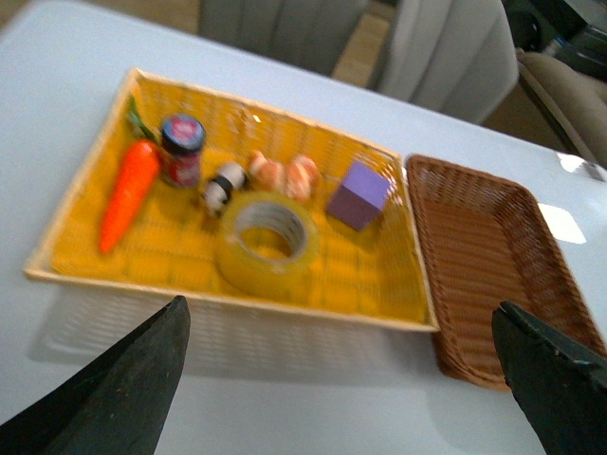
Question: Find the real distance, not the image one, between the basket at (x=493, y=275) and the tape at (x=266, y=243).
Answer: 13.4 in

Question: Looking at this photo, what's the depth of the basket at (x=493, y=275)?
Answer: 21.8 in

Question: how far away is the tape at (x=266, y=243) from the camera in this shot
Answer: 18.1 in

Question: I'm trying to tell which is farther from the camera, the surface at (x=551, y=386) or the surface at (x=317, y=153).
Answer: The surface at (x=317, y=153)

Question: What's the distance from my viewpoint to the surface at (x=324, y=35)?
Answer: 37.4 in

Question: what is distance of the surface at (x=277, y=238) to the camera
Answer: 18.4 in

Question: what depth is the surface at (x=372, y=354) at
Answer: 16.4 in

